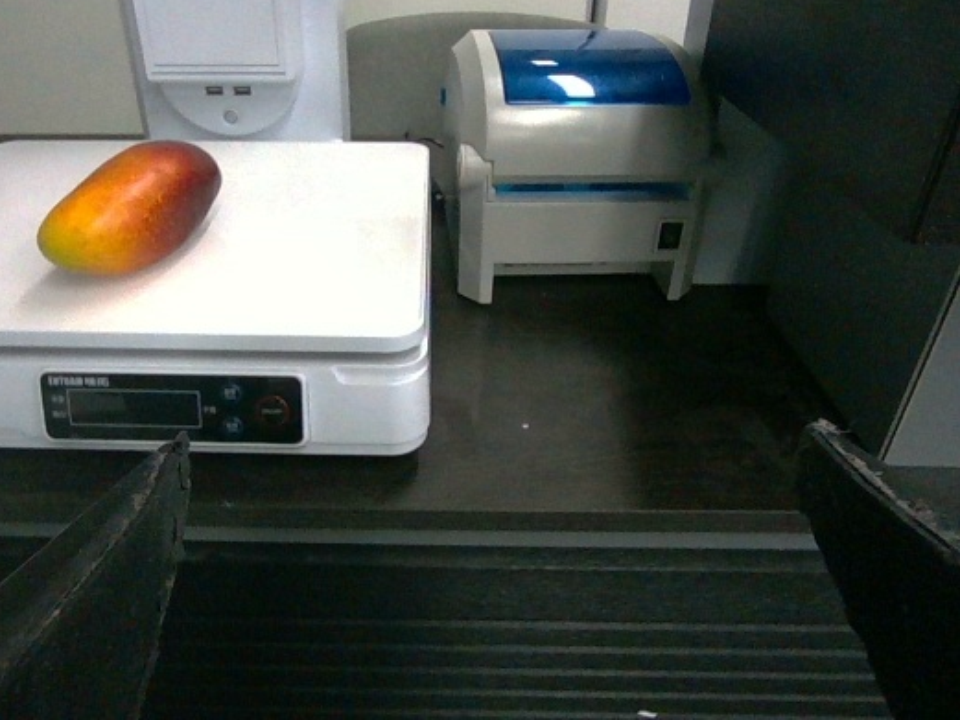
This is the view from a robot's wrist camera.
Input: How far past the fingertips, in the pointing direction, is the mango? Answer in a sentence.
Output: Counting only the direction the gripper points, the mango is ahead of the jaw tips by 27.7 cm.
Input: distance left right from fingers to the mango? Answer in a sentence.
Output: Measured sideways from the fingers, the position of the mango is 16.1 cm left.
